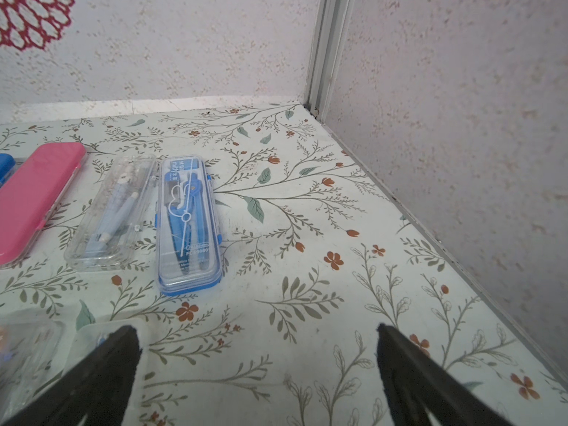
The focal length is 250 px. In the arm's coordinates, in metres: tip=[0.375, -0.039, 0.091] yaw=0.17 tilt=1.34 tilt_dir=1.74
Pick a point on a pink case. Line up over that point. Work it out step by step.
Pink case: pixel (16, 206)
Spot straight below the gripper: (255, 403)
Error right in the picture: about -0.224 m
Error up in the picture: about 0.128 m
Picture right, in the arm's axes = (cos(yaw), sin(yaw)) = (cos(0.17), sin(0.17)) = (0.986, 0.169)
Picture up, in the arm's axes = (-sin(yaw), cos(yaw)) = (-0.169, 0.986)
Move = error right * picture right + error up * picture up = -0.224 * (0.986, 0.169) + 0.128 * (-0.169, 0.986) = (-0.242, 0.088) m
Target = tip + move = (0.375, -0.039) + (-0.242, 0.088) = (0.133, 0.049) m
Distance to move = sqrt((-0.242)^2 + 0.088^2) = 0.258 m
Already lined up (within 0.02 m)? 0.258 >= 0.02, so no
